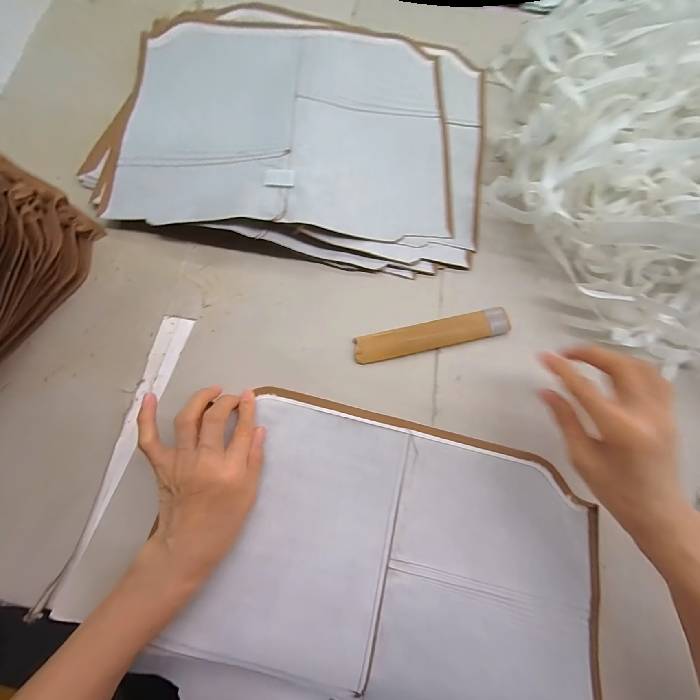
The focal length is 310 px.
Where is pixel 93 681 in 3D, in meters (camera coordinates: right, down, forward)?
(-0.179, 0.231, 0.219)

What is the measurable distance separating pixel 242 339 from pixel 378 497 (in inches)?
8.32

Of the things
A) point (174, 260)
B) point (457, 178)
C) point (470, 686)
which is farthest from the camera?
point (457, 178)

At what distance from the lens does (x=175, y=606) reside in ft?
0.79

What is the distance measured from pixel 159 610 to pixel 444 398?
29.6 cm

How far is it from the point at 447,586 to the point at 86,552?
1.043 feet

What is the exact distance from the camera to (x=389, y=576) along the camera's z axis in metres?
0.28

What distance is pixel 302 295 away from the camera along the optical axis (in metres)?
0.35

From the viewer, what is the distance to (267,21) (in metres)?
0.44

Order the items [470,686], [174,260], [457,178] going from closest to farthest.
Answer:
1. [470,686]
2. [174,260]
3. [457,178]

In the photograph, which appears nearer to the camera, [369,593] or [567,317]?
[369,593]

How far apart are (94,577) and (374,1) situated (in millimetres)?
793

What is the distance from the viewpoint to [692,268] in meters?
0.36

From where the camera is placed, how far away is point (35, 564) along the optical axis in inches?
10.30

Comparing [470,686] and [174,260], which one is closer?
[470,686]

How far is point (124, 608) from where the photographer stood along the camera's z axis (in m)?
0.23

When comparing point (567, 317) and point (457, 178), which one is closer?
point (567, 317)

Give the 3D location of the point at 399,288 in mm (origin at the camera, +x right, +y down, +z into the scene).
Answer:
(56, -71, 357)

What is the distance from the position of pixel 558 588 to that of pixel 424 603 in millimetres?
123

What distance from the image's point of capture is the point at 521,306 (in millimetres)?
357

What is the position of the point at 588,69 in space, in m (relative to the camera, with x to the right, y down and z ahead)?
(0.262, -0.308, 0.343)

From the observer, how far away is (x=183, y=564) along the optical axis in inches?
9.42

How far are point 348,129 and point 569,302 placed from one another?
0.33m
